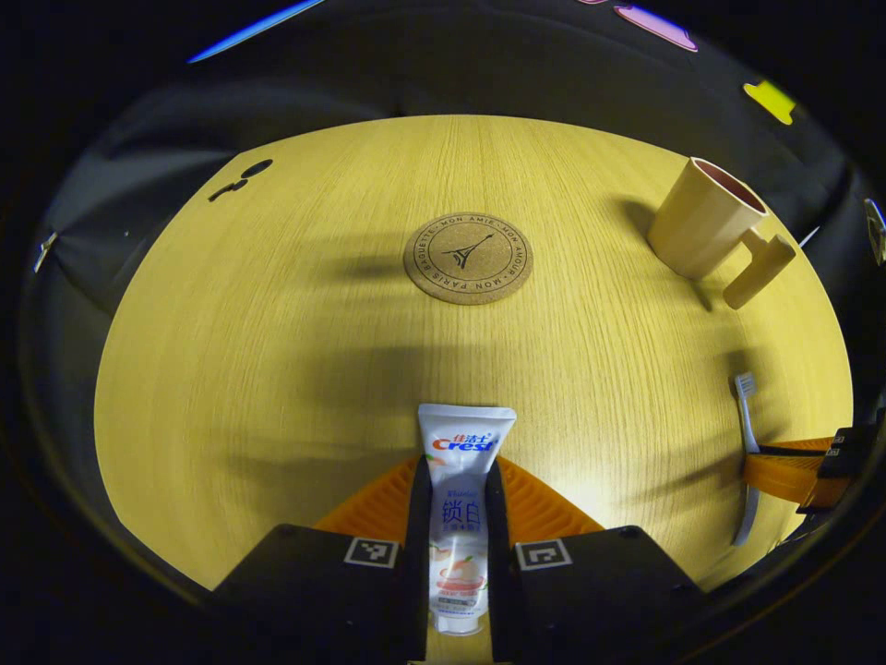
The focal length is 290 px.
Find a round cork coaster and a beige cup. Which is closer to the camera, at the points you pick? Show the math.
Round cork coaster: at (469, 255), depth: about 20.0 cm
Beige cup: at (690, 241), depth: about 16.1 cm
Compare the depths: 16.1 < 20.0
Answer: beige cup
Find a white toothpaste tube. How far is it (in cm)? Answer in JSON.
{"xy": [465, 430], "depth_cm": 12.5}
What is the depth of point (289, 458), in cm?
13.5
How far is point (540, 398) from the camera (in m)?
0.156
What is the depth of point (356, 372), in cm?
16.1
